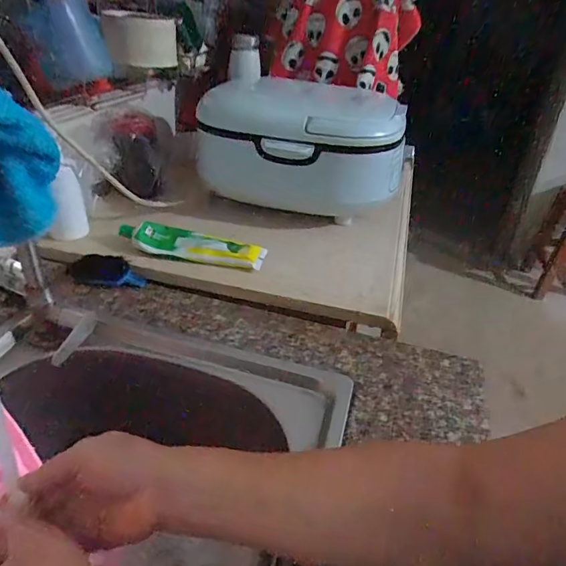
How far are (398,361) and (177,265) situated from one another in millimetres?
300

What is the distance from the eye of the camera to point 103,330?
49.4cm

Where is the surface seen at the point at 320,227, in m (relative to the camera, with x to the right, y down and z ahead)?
(0.059, -0.086, 0.695)

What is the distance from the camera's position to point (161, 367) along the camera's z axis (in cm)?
48.4

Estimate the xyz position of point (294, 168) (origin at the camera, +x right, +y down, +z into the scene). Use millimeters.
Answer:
(16, -161, 635)

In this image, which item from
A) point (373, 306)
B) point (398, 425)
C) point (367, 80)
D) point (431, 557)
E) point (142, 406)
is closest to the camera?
point (431, 557)

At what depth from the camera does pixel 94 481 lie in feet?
1.01

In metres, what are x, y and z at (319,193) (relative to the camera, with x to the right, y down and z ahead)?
(0.054, -0.133, 0.666)

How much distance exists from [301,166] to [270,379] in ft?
1.03

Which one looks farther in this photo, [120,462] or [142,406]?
[142,406]

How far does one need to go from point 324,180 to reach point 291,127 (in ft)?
0.29

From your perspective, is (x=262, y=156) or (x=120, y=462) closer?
(x=120, y=462)

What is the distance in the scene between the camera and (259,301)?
556 mm

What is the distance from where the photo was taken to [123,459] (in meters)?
0.31

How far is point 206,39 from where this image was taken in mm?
832

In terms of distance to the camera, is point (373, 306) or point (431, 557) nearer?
point (431, 557)

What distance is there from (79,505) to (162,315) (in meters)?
0.25

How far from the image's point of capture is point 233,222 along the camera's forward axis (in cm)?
69.6

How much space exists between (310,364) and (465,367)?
17.2 cm

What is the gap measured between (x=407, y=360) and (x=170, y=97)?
681mm

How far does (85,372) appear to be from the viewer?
481 mm

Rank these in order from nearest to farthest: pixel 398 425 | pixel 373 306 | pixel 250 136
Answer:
1. pixel 398 425
2. pixel 373 306
3. pixel 250 136

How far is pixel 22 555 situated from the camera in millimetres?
299
